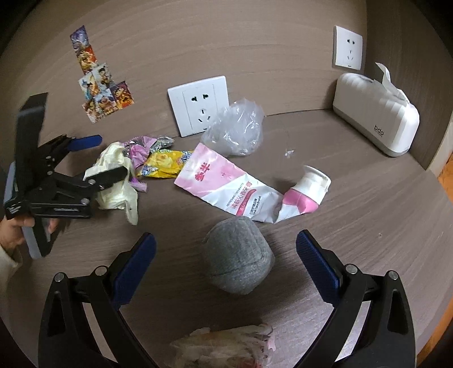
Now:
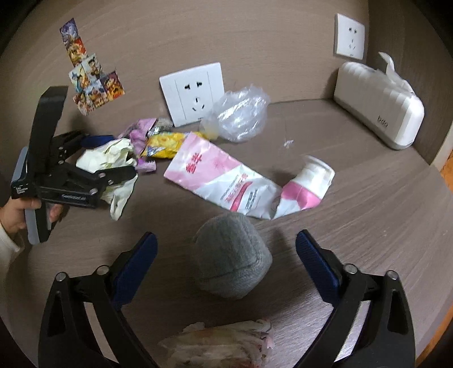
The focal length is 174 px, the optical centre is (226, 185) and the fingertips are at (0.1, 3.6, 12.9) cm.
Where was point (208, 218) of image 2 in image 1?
[217, 222]
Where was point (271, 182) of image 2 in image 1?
[273, 190]
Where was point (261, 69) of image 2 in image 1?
[263, 82]
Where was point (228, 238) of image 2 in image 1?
[236, 239]
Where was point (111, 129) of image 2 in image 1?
[120, 137]
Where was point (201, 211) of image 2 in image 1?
[210, 215]
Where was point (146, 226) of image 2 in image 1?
[158, 230]
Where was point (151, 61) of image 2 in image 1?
[160, 73]
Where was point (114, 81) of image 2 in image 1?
[124, 91]
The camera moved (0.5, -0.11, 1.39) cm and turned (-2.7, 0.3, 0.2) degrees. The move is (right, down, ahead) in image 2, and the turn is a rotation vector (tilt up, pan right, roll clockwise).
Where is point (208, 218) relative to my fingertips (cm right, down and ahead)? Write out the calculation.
Match in image 1: (217, 222)
Lens distortion: small
With the camera's turn undone = (217, 222) rotated by (2.7, -0.3, -0.2) degrees = (216, 214)
Parallax in x = 216 - 208 = 8 px, too small to triangulate
Depth: about 14.9 cm
Right of the camera = (x - centre x) * depth / focal length = (208 - 226) * 14.9 / 174 = -1.5 cm
Down from the camera = (y - centre y) * depth / focal length = (218 - 185) * 14.9 / 174 = 2.8 cm
From the fingertips = (right, down, depth) - fingertips = (-1.5, 2.8, 14.9) - (0.1, 3.6, 12.9) = (-1.6, -0.8, 2.0) cm
Between the fingers? no
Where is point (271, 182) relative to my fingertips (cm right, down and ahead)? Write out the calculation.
Match in image 1: (273, 190)
Lens distortion: small
With the camera's turn undone = (273, 190) rotated by (2.7, -0.3, -0.2) degrees = (272, 182)
Parallax in x = 272 - 271 = 1 px, too small to triangulate
Depth: about 15.5 cm
Right of the camera = (x - centre x) * depth / focal length = (271 - 226) * 15.5 / 174 = 4.0 cm
Down from the camera = (y - centre y) * depth / focal length = (182 - 185) * 15.5 / 174 = -0.3 cm
From the fingertips = (right, down, depth) - fingertips = (4.0, -0.3, 15.5) - (0.1, 3.6, 12.9) = (3.9, -3.9, 2.6) cm
Between the fingers? no
